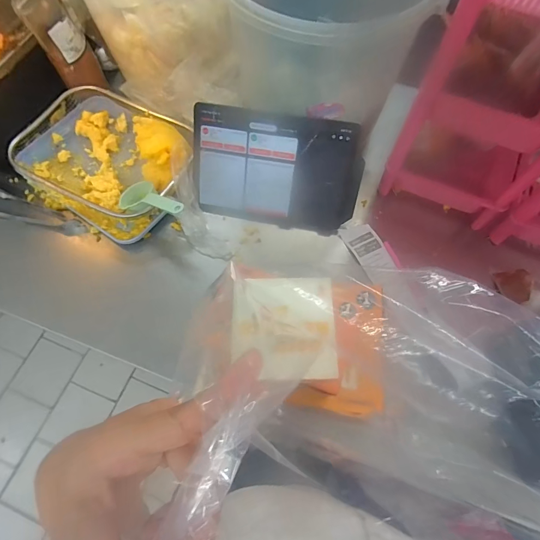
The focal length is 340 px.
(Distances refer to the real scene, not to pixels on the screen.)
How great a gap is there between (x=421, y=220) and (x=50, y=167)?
660 millimetres

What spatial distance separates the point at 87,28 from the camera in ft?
2.036

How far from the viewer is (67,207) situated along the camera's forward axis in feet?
1.895

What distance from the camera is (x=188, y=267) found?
570mm

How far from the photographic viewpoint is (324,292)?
37.7cm

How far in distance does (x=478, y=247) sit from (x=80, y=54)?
2.487ft

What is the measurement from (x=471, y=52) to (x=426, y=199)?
21.3cm

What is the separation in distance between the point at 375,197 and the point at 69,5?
2.001 feet

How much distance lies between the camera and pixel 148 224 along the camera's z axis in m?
0.568

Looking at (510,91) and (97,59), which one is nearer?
(510,91)

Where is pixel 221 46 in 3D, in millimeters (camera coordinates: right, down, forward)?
(-84, -390, 602)

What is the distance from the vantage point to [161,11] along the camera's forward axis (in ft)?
1.837

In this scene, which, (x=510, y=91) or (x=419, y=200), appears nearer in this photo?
(x=510, y=91)

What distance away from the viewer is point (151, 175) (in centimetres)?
60.7

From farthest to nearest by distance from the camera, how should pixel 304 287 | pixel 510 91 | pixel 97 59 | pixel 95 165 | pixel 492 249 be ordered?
pixel 97 59, pixel 95 165, pixel 492 249, pixel 510 91, pixel 304 287

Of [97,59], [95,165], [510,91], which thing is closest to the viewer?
[510,91]

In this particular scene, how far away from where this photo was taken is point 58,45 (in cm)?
57.0

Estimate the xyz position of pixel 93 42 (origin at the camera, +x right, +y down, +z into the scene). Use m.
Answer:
(-0.336, -0.431, 0.653)

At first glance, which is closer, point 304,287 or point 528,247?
point 304,287

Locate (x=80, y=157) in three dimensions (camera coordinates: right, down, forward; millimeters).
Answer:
(-342, -202, 621)

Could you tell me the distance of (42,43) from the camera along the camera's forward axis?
0.565 m

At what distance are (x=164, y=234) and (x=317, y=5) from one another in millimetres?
501

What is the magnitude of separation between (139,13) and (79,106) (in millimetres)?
207
